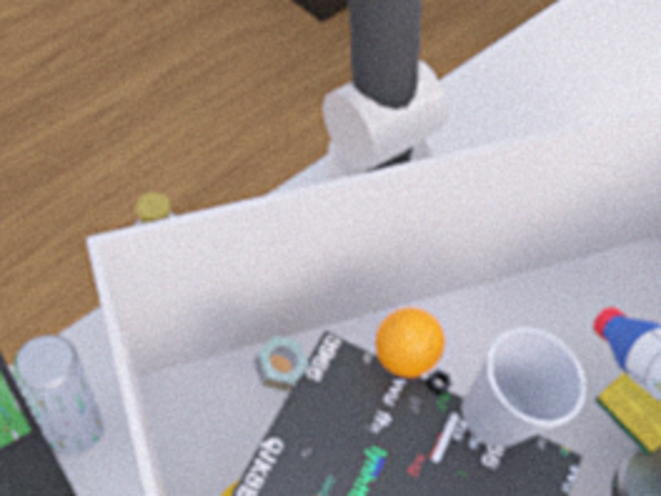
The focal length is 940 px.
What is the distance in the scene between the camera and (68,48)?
2226mm

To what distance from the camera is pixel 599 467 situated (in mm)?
882

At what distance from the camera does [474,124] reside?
3.784 feet

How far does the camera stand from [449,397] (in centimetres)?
80.6

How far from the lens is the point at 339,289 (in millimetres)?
924

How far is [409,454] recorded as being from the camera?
0.775 m

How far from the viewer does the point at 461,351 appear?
3.135 ft

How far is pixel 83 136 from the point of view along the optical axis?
6.761 feet
